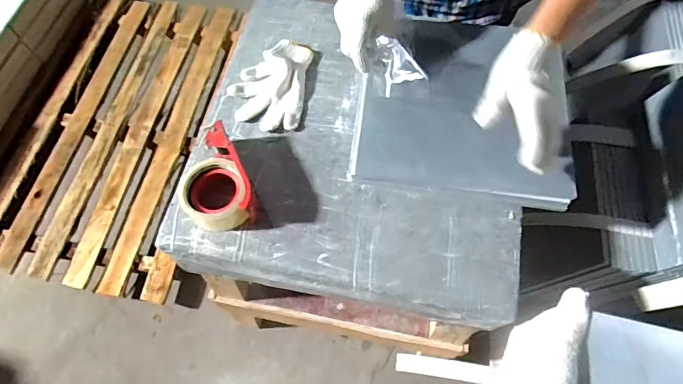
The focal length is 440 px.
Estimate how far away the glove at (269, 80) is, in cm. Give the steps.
Edge pixels: (285, 39), (286, 130)
Physical size ≈ 15.1 cm
Apparent size = √((286 - 285)² + (130 - 39)²) = 91 px
Distance = focal length · physical size / apparent size = 440 · 15.1 / 91 = 73.0 cm
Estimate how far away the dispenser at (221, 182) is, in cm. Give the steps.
Edge pixels: (209, 127), (253, 220)
Physical size ≈ 14.5 cm
Apparent size = √((253 - 209)² + (220 - 127)²) = 103 px
Distance = focal length · physical size / apparent size = 440 · 14.5 / 103 = 61.9 cm
